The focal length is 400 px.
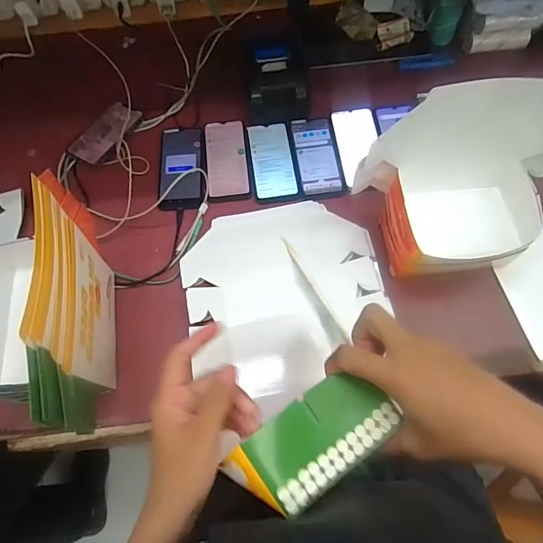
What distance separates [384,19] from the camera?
2.752 ft

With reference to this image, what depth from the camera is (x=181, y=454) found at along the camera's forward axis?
0.290 m

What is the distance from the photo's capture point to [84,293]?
18.31 inches

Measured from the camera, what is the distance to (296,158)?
708 mm

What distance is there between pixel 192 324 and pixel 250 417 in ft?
0.936

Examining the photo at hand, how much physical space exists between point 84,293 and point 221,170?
1.104ft

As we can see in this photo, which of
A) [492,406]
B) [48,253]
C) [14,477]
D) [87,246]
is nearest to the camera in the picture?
[492,406]

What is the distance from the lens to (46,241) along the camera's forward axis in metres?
0.387

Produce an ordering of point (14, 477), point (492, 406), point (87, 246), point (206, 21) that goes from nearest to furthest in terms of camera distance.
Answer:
point (492, 406), point (87, 246), point (14, 477), point (206, 21)

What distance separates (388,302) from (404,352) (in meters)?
0.310

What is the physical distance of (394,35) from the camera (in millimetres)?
811

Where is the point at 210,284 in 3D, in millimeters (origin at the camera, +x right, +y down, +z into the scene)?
(-94, 20, 615)

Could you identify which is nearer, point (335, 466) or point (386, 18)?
point (335, 466)

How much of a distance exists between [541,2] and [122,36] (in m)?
0.804

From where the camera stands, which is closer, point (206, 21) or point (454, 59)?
point (206, 21)

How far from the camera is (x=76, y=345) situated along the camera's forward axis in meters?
0.427

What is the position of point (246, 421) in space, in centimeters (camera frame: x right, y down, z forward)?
(-1.9, 11.5, 30.7)

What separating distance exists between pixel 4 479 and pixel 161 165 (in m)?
0.533

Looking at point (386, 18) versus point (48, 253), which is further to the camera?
point (386, 18)

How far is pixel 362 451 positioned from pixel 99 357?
35.8 centimetres

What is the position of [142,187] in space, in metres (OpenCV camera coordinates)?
(-0.217, -0.142, 0.681)

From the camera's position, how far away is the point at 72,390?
41.2 centimetres

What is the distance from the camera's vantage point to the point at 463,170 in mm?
564
